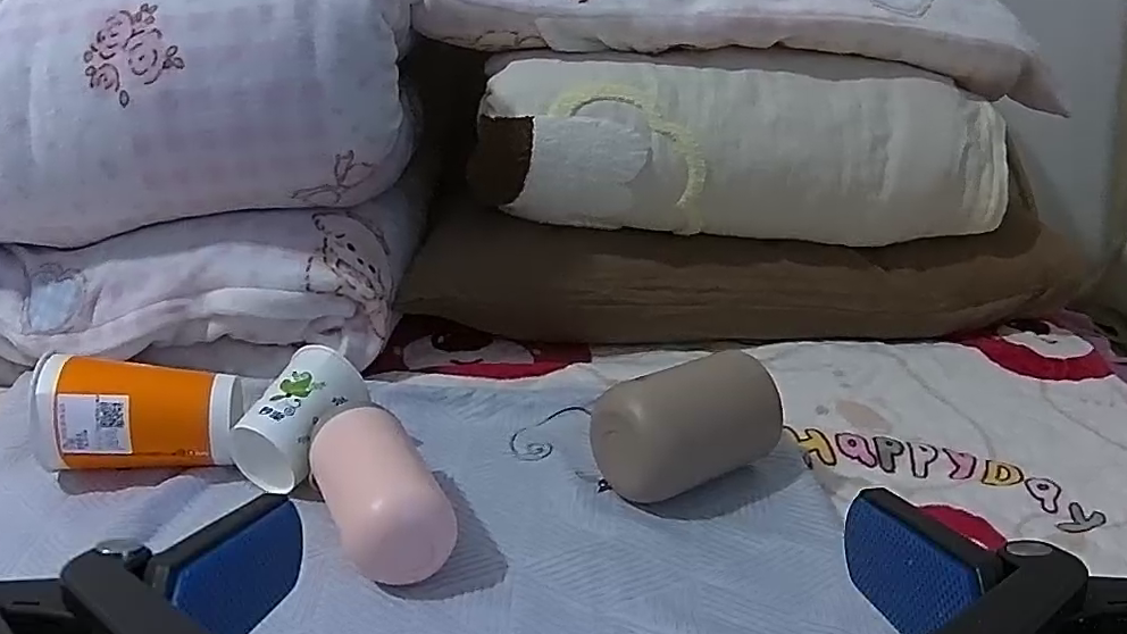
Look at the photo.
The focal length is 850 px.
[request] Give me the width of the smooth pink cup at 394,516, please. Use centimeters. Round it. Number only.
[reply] 6
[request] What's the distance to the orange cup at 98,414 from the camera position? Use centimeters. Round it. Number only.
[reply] 48
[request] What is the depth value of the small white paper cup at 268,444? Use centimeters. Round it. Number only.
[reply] 49
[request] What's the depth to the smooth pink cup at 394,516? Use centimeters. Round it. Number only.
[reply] 42
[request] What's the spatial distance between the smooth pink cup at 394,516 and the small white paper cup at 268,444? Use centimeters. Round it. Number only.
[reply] 12
